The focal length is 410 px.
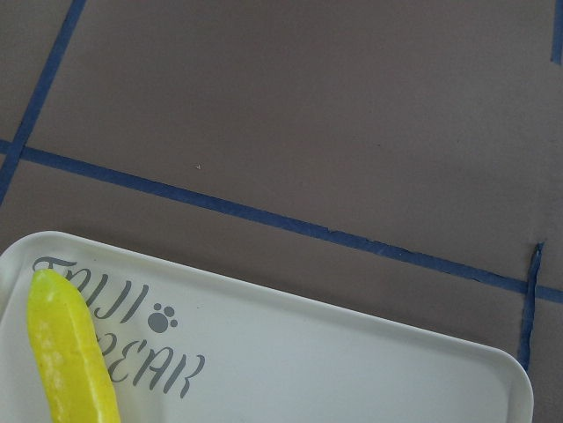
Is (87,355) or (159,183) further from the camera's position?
(159,183)

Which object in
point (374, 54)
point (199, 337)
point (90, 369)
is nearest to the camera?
point (90, 369)

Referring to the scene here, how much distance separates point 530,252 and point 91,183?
0.34m

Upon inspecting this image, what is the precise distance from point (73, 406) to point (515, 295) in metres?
0.32

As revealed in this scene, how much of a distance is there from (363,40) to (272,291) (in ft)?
0.73

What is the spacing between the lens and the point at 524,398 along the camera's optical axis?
0.966 feet

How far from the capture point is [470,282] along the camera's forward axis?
31.6 cm

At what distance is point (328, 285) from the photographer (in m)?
0.30

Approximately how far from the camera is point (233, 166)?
1.024 ft

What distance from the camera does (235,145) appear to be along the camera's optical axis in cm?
31.5

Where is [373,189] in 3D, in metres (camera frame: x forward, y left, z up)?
(0.322, -0.072, 0.019)

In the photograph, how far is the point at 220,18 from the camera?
335 mm

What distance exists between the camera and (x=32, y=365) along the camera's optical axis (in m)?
0.27

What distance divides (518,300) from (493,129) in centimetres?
14.1

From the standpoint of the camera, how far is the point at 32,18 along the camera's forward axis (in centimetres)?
31.6

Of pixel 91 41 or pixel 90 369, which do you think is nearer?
pixel 90 369

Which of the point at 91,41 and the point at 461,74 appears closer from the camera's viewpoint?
the point at 91,41

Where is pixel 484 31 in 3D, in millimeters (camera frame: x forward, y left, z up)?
(364, -180, 163)

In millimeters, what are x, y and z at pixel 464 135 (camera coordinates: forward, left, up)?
(341, -152, 65)

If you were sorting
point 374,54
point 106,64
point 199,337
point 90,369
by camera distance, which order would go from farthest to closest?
point 374,54 → point 106,64 → point 199,337 → point 90,369

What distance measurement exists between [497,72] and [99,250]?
35.5 cm

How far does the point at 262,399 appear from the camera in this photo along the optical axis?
0.921 ft

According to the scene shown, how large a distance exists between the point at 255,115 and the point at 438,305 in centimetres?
20.2
